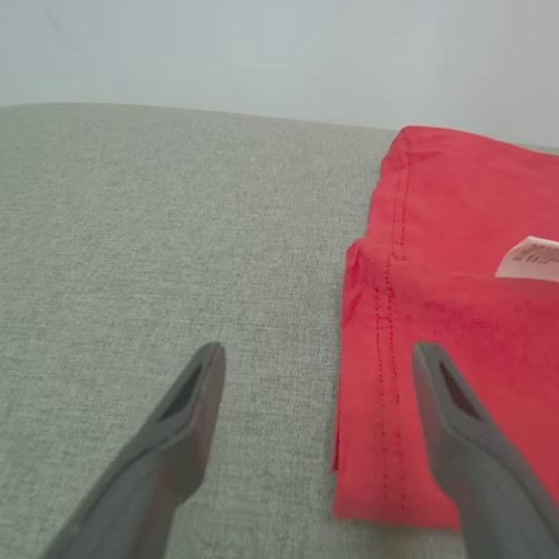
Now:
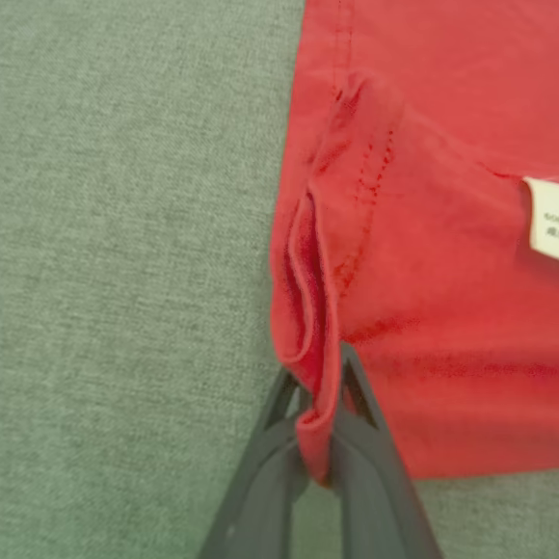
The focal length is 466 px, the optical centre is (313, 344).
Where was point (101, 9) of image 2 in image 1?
[61, 420]
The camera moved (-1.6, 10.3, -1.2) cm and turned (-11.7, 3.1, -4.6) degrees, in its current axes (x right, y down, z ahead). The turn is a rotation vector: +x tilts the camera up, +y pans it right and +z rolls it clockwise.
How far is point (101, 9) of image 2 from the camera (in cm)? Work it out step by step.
In image 1: (61, 420)
Lens distortion: too large to triangulate
Depth by eye ≈ 15.4 cm
